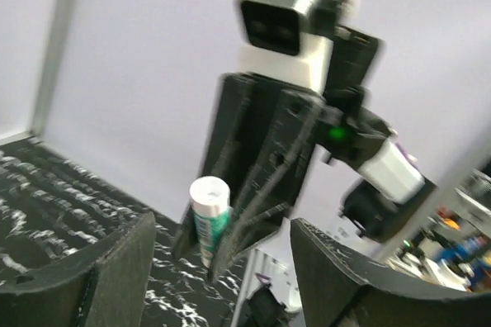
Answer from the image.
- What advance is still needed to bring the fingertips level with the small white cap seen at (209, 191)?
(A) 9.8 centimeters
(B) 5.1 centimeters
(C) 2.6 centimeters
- C
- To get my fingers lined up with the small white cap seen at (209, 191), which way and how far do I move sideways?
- 0.8 centimeters to the left
